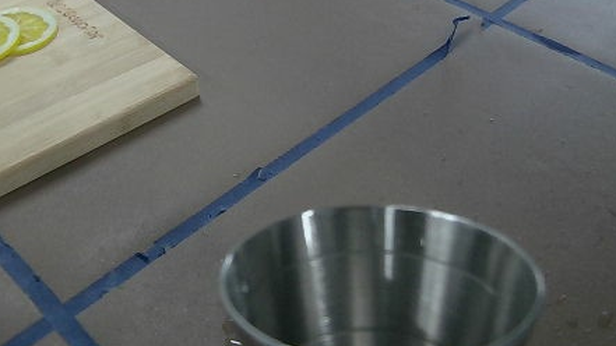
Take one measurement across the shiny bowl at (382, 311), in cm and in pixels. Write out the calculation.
Physical size: about 5.1 cm
Edges: (233, 327), (534, 327)
Apparent size = 534 - 233 = 301 px
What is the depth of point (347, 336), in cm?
15.9
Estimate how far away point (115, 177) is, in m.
0.384
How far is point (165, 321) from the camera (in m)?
0.312
